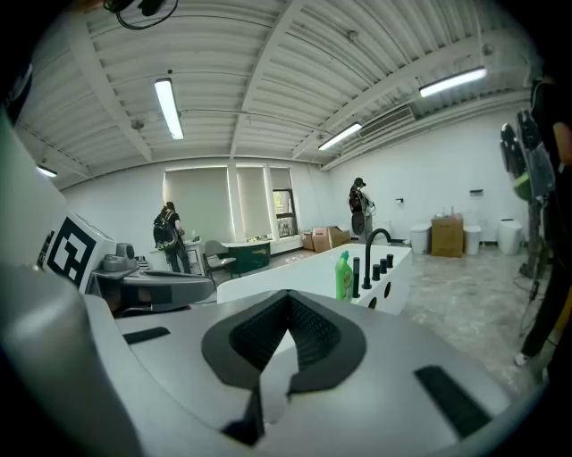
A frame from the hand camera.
**Verify: point <273, 182> has smaller depth from the camera than point <194, 265>.**
No.

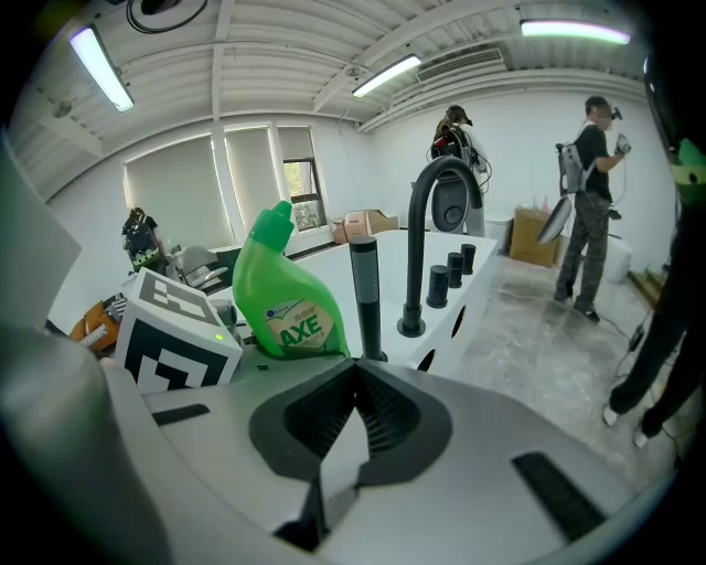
**Verify: point <344, 225> has smaller depth from the camera than point <449, 259>.**
No.

